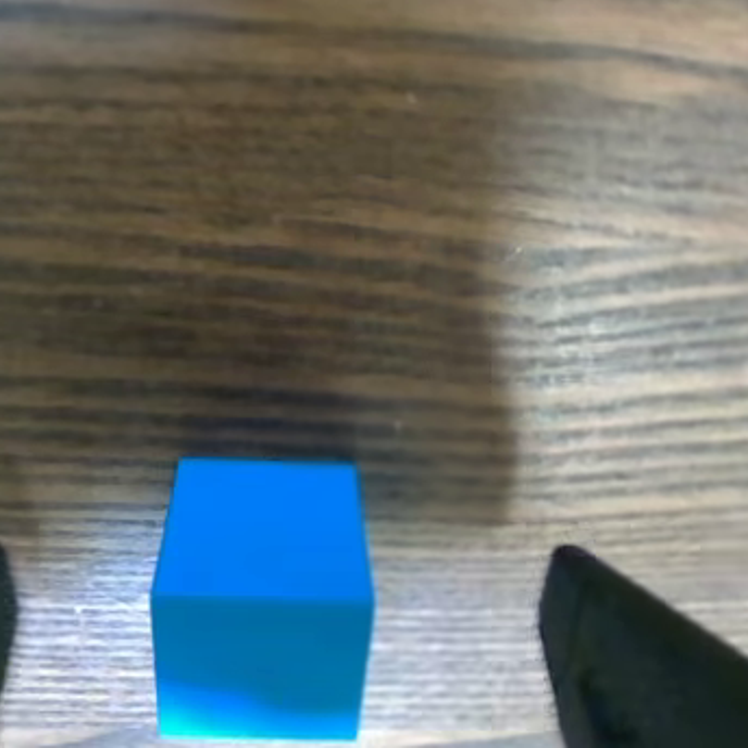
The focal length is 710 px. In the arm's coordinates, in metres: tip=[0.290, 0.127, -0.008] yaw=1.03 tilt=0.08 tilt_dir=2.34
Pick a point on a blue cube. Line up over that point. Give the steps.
Blue cube: pixel (262, 596)
Where the gripper would land: (281, 582)
Offset right in the image ≈ -0.002 m
Offset up in the image ≈ 0.011 m
Image right, in the arm's axes = (cos(yaw), sin(yaw)) = (cos(1.03), sin(1.03)) = (0.515, 0.857)
Image up, in the arm's axes = (-sin(yaw), cos(yaw)) = (-0.857, 0.515)
Move = offset right · image right + offset up · image up = -0.002 · (0.515, 0.857) + 0.011 · (-0.857, 0.515) = (-0.010, 0.004) m
New position = tip + move = (0.290, 0.127) + (-0.010, 0.004) = (0.280, 0.131) m
Distance to move = √((-0.010)² + 0.004²) = 0.011 m
Already lined up (within 0.02 m)? 0.011 < 0.02, so yes
